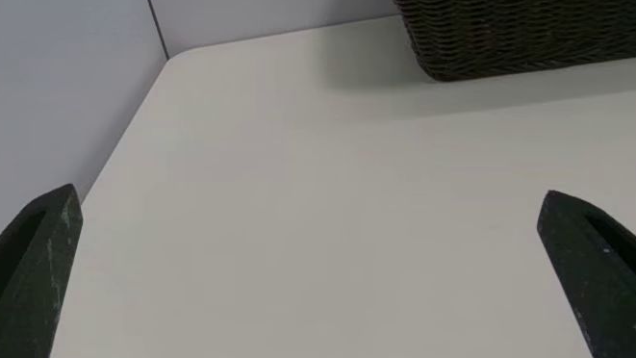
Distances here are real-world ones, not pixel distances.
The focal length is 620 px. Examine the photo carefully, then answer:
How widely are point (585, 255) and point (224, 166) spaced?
0.361 meters

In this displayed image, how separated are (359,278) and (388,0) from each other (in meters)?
0.383

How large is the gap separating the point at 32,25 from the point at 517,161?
342 millimetres

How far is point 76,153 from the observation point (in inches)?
18.74

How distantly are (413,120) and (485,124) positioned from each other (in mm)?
51

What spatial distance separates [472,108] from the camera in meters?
0.456

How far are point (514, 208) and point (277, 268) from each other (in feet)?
0.447

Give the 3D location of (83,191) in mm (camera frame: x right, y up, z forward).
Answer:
(-187, -10, 479)

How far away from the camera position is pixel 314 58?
585 mm

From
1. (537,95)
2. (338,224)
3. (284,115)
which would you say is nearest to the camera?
(338,224)

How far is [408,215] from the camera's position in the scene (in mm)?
367

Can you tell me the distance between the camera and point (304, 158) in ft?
1.446

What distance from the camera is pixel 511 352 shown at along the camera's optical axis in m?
0.274

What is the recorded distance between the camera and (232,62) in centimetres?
61.5

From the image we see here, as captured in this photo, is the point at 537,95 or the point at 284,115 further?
the point at 284,115

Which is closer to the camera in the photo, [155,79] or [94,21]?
[94,21]

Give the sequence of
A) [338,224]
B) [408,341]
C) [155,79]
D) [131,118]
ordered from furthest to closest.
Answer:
[155,79]
[131,118]
[338,224]
[408,341]

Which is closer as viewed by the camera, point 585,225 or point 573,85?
point 585,225

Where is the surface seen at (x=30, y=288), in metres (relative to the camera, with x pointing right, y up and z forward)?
(-0.044, -0.016, 0.090)

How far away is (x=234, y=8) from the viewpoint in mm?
645

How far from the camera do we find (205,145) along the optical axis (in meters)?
0.484

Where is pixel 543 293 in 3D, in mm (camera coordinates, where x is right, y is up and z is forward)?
(106, -54, 299)

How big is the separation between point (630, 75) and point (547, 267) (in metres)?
0.208
